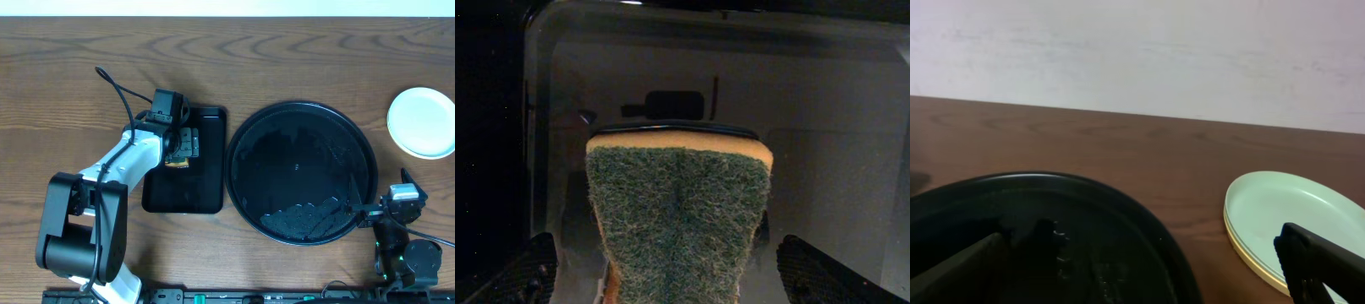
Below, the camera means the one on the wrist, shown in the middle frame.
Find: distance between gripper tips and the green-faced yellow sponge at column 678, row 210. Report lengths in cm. Estimated at 2.1 cm.
